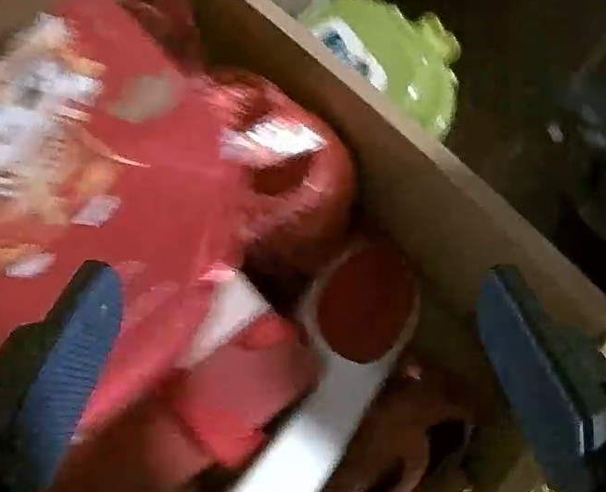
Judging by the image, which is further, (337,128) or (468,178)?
(337,128)

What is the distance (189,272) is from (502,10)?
1131 mm

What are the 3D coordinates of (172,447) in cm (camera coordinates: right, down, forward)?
(-5.1, 8.3, 21.4)

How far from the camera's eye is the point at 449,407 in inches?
10.77

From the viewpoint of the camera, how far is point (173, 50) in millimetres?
299

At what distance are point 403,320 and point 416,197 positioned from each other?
6.5 cm

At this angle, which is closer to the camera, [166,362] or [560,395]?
[560,395]

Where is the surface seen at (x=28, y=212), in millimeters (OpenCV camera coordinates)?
(-107, -9, 204)

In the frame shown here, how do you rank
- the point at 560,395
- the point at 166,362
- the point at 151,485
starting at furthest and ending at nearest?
the point at 151,485, the point at 166,362, the point at 560,395

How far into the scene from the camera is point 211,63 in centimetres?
35.5

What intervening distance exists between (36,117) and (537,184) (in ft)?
2.86

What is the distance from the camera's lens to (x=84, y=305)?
98mm

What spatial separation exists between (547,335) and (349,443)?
0.554ft

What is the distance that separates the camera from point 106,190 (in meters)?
0.20

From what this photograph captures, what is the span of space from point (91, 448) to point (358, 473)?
112 mm

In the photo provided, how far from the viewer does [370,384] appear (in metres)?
0.26

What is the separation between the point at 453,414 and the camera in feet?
0.89

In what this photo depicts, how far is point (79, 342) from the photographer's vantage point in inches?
3.81

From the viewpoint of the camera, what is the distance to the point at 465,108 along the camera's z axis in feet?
3.12

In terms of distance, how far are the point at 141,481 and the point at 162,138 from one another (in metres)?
0.14

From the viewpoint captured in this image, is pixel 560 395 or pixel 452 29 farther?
pixel 452 29

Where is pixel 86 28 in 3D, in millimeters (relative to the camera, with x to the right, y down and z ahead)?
(-96, -92, 223)

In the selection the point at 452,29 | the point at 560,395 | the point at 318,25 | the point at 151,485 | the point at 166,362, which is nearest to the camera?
the point at 560,395
